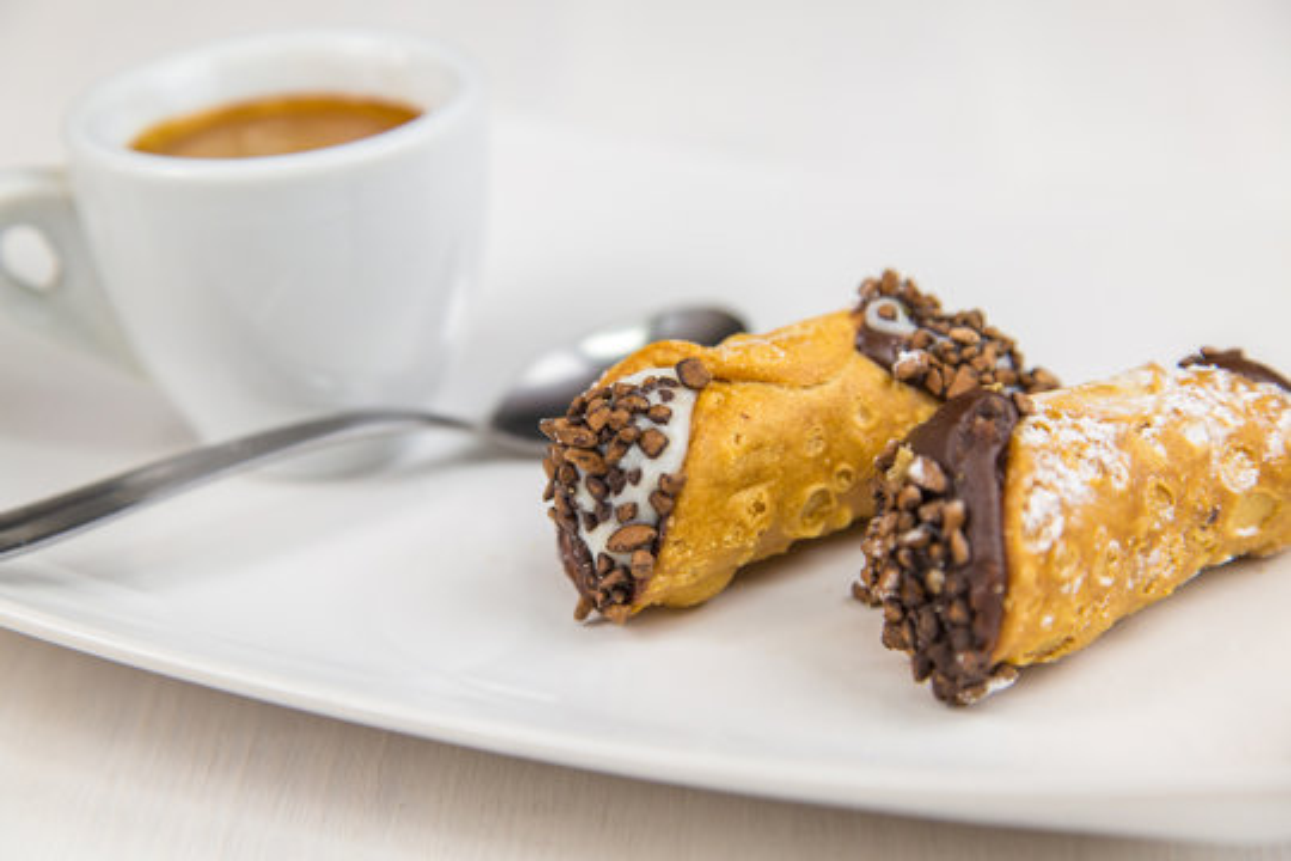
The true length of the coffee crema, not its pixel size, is four centimetres.
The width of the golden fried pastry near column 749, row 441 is three centimetres.
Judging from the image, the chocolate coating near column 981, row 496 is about three centimetres long.
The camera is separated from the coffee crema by thirty-one centimetres.
